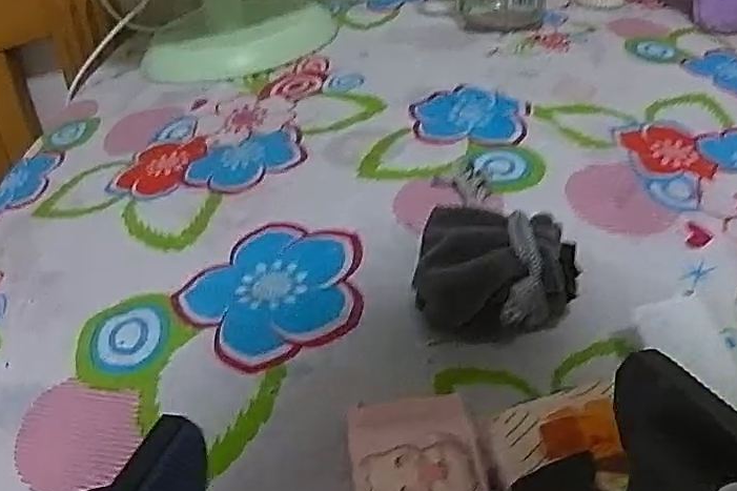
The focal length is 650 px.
Would turning the camera left swing it away from or toward the grey drawstring pouch near 496,269? -> Away from.
For a person standing where the camera is and facing the same way, which hand, right or left, is farther from the grey drawstring pouch near 496,269? -> Left.
